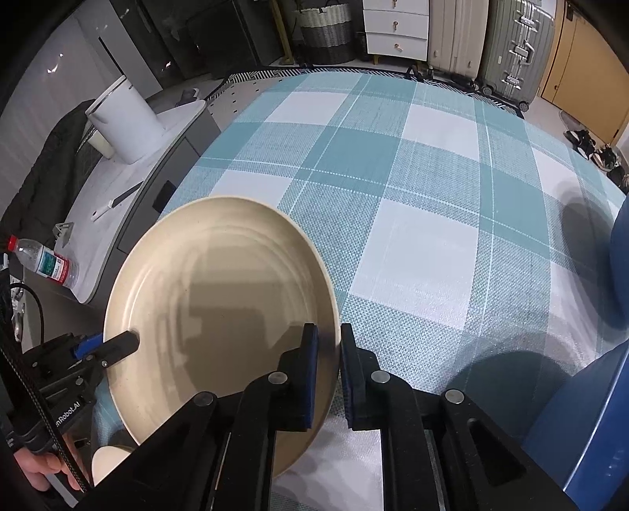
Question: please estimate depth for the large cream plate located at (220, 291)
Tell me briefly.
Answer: Roughly 16.3 cm.

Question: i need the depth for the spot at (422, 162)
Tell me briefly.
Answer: Estimated at 17.5 cm.

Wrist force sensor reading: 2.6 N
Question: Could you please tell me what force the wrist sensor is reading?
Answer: 2.6 N

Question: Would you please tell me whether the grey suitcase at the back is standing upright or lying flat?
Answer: The grey suitcase is standing upright.

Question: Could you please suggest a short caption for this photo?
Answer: Gripper beside a cream plate

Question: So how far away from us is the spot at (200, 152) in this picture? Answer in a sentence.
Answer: That's 51.2 cm.

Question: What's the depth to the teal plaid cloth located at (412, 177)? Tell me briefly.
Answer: 17.2 cm, roughly.

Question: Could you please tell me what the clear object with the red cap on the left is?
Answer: A plastic bottle

